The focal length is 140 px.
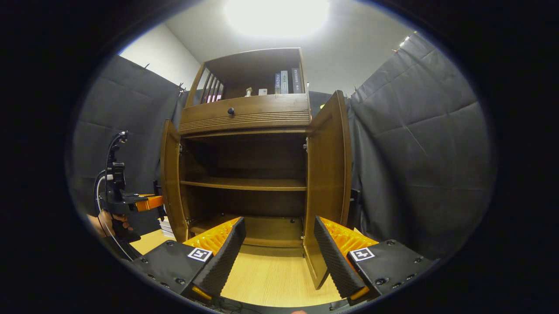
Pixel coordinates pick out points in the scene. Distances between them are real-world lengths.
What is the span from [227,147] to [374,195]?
1.109 m

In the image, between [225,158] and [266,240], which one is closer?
[266,240]

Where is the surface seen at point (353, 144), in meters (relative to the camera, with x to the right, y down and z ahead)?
(0.694, -0.170, 1.190)

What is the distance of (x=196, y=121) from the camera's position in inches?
18.31

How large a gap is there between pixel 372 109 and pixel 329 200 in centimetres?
109.1

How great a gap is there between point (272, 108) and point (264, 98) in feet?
0.195

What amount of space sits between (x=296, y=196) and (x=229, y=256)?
0.760m

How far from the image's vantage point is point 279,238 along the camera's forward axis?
0.538 metres

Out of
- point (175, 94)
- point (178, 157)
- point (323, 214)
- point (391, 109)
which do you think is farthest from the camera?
point (175, 94)

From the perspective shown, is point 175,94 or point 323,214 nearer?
point 323,214

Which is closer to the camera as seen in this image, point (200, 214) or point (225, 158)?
point (200, 214)

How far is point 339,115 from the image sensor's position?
0.616 ft

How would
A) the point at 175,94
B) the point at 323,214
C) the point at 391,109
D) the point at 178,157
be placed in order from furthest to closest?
the point at 175,94
the point at 391,109
the point at 178,157
the point at 323,214

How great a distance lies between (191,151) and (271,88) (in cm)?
65.7

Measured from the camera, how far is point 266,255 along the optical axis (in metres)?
0.482

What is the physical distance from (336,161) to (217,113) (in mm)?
455

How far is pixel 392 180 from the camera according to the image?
72.3 centimetres

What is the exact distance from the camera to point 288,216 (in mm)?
817

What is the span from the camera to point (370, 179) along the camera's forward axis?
0.934 meters

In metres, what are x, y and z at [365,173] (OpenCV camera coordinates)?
(0.697, 0.125, 0.994)

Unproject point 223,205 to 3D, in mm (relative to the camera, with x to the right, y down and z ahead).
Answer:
(-367, 327, 806)

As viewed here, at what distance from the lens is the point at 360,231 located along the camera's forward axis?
0.900m

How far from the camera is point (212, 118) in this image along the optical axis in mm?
463
